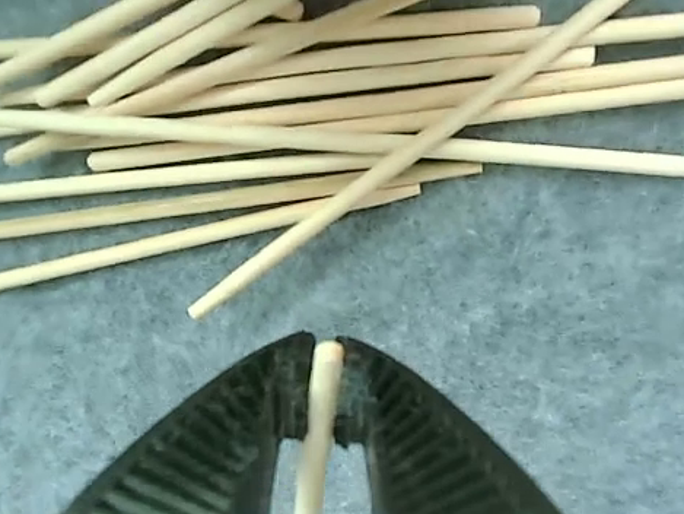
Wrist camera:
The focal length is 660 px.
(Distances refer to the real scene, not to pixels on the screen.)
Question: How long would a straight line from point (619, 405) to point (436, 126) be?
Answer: As the crow flies, point (619, 405) to point (436, 126) is 0.110 m.

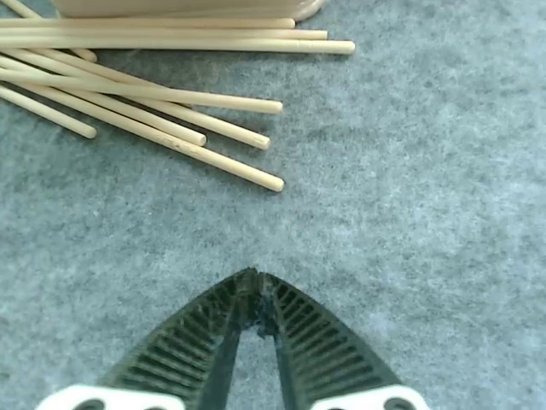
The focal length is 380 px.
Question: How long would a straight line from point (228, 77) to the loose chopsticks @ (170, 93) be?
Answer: As the crow flies, point (228, 77) to the loose chopsticks @ (170, 93) is 0.028 m.

